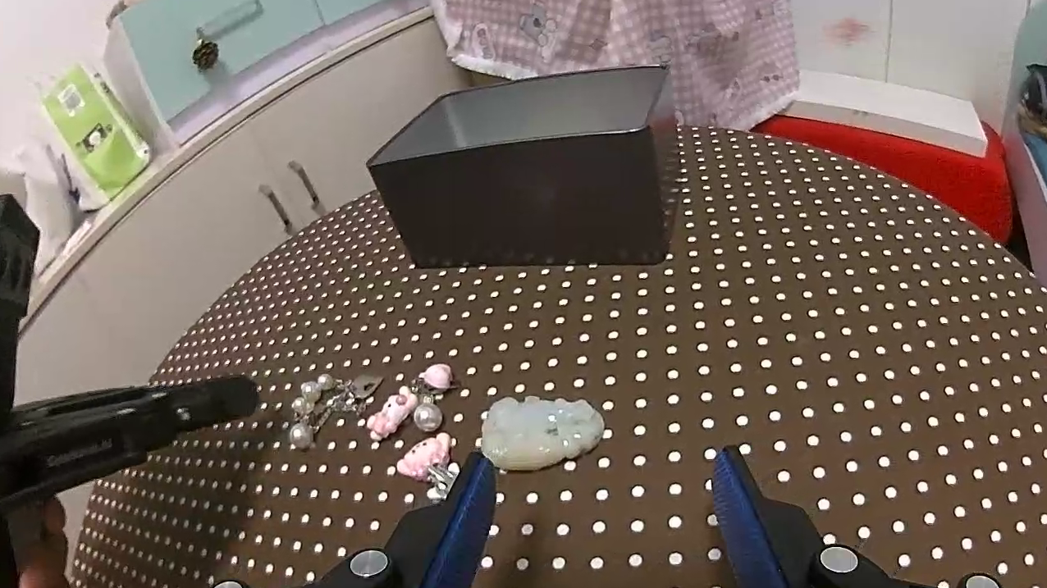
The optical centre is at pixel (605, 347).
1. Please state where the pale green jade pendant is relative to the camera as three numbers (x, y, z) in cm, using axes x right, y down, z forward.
-1.9, 3.1, 17.2
